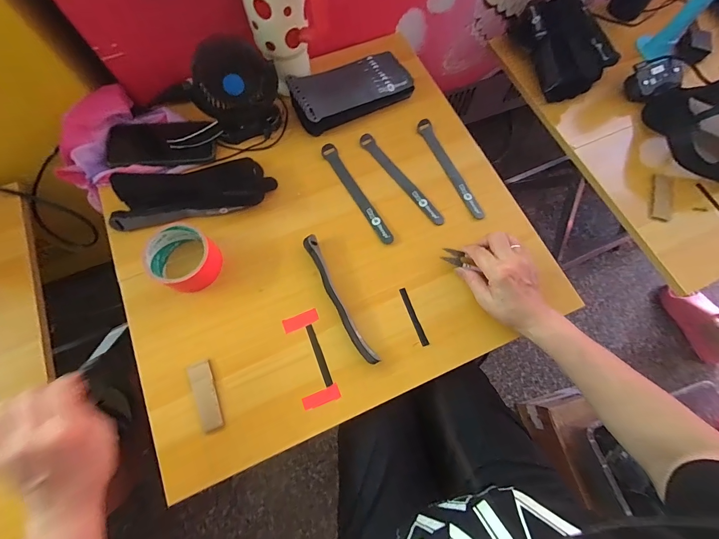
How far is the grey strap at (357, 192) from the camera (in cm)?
50.7
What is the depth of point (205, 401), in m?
0.407
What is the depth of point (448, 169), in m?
0.523
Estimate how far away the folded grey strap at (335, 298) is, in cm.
44.4
